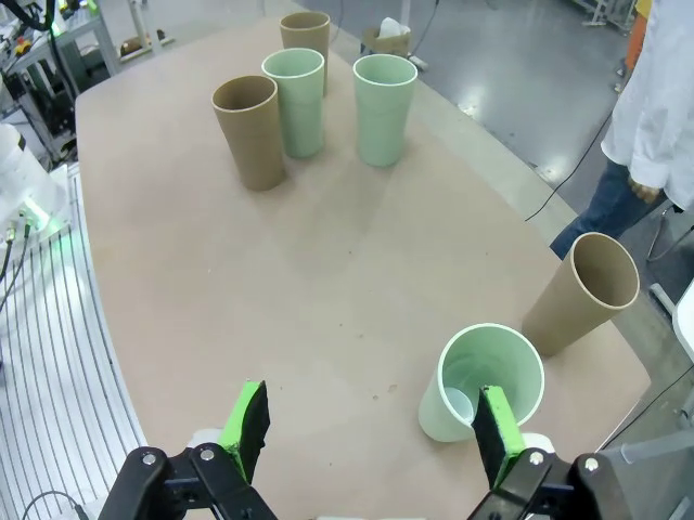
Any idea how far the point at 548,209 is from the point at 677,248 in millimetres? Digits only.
861
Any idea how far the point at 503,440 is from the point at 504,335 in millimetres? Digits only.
224
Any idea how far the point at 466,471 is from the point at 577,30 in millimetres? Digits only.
4334
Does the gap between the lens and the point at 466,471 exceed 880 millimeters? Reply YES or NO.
NO.
